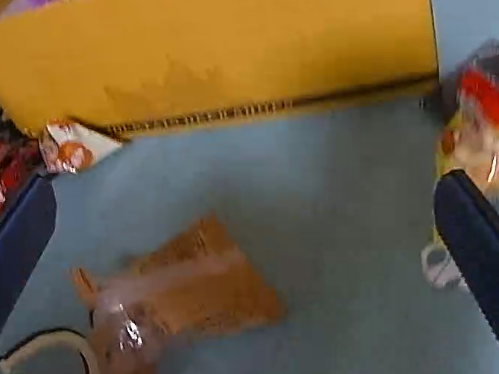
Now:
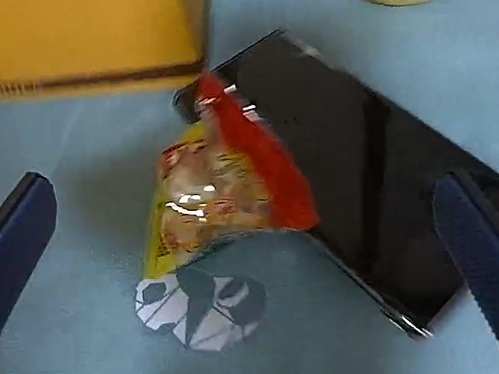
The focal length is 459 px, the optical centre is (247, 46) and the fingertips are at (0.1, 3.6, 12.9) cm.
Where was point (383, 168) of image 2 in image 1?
out of view
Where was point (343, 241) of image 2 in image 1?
out of view
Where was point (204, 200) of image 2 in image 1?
[485, 164]
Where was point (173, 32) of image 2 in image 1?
[419, 47]
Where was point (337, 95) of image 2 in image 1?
out of view
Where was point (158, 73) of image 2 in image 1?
[403, 82]
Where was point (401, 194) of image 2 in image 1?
out of view
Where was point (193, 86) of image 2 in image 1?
[435, 89]
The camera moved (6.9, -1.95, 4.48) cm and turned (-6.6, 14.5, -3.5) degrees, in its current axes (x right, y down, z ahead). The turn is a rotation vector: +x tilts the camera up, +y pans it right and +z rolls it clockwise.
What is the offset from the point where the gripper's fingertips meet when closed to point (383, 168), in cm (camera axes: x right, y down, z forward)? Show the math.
Match in image 1: out of view, so can't triangulate
Depth by eye ≈ 17.7 cm
Right of the camera ≈ 5.6 cm
Down from the camera ≈ 5.0 cm
From the fingertips = (right, down, depth) - fingertips = (5.6, 5.0, 17.7) - (0.1, 3.6, 12.9) = (5.5, 1.4, 4.8) cm
Would closing now pinch that exact spot? no
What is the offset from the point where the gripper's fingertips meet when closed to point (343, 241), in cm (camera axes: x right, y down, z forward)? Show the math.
Match in image 1: out of view, so can't triangulate
Depth by eye ≈ 15.8 cm
Right of the camera ≈ 3.6 cm
Down from the camera ≈ 7.3 cm
From the fingertips = (right, down, depth) - fingertips = (3.6, 7.3, 15.8) - (0.1, 3.6, 12.9) = (3.5, 3.7, 2.9) cm
Would closing now pinch that exact spot? no
